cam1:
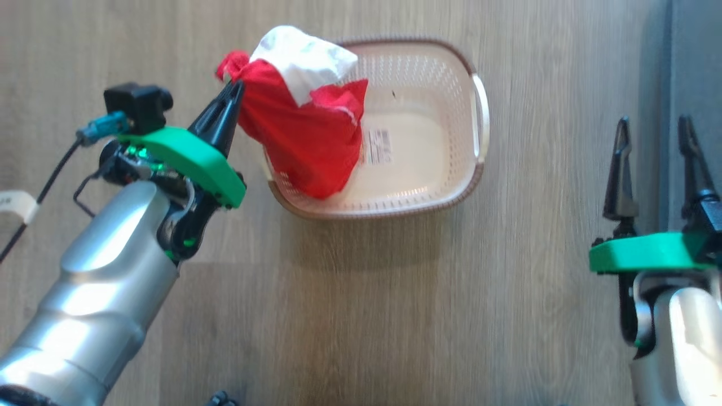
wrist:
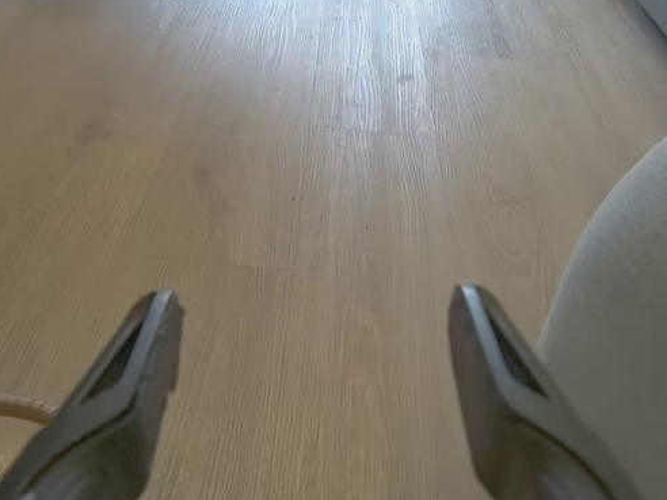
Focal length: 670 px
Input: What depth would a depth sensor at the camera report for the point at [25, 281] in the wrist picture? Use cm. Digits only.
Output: 66.7
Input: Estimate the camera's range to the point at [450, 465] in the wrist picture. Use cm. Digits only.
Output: 56.8
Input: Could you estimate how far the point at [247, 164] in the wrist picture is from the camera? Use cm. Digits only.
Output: 84.7
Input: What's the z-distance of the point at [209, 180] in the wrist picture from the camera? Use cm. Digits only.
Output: 81.4
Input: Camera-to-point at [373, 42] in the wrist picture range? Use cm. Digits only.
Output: 113.0
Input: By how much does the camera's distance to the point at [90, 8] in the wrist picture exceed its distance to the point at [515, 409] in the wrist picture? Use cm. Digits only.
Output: 103.6
